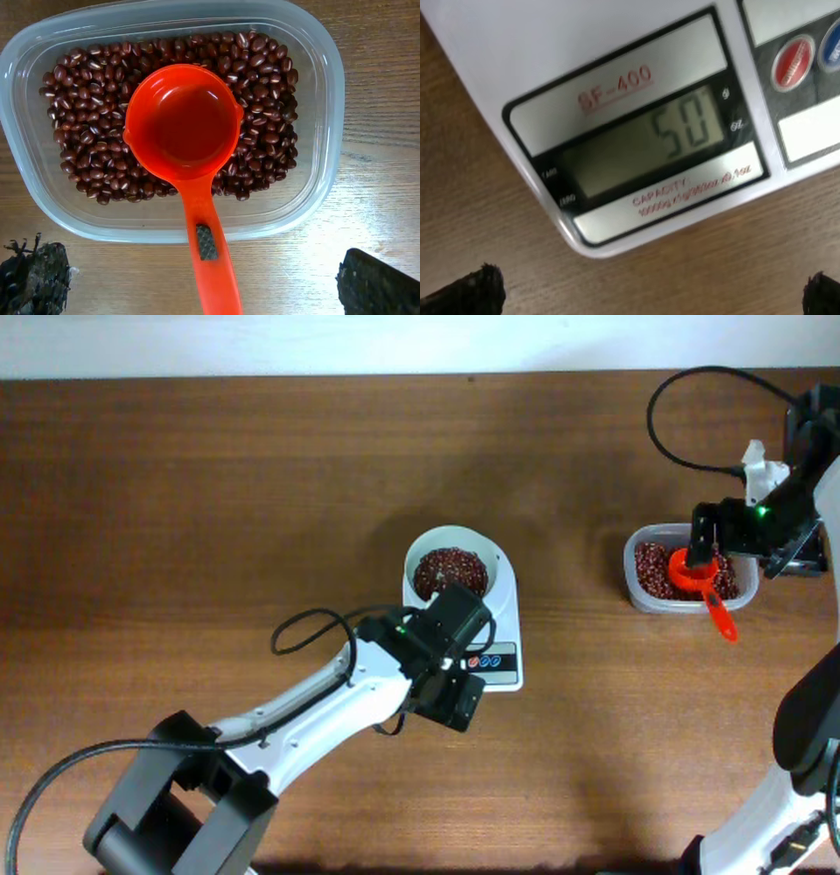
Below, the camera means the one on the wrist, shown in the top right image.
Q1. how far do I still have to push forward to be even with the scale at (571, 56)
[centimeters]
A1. 2.4 cm

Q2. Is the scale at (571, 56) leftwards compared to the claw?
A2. Yes

